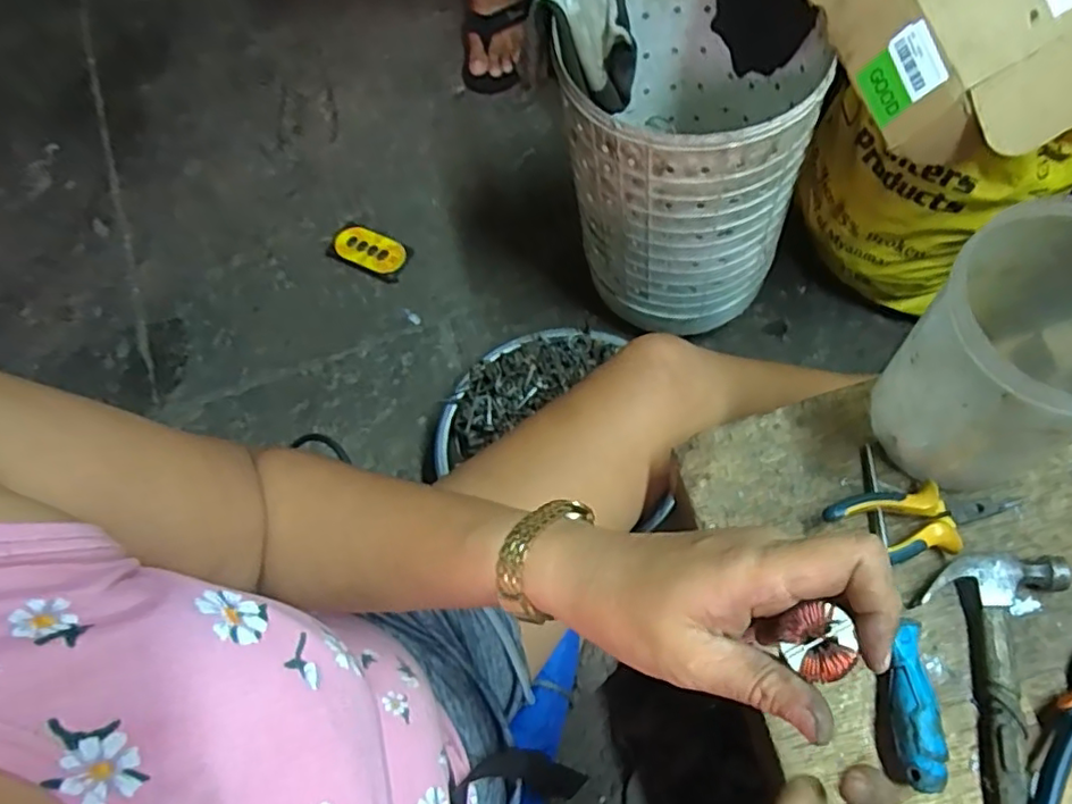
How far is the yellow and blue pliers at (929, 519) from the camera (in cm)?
50.9
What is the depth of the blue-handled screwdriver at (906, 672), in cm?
48.5
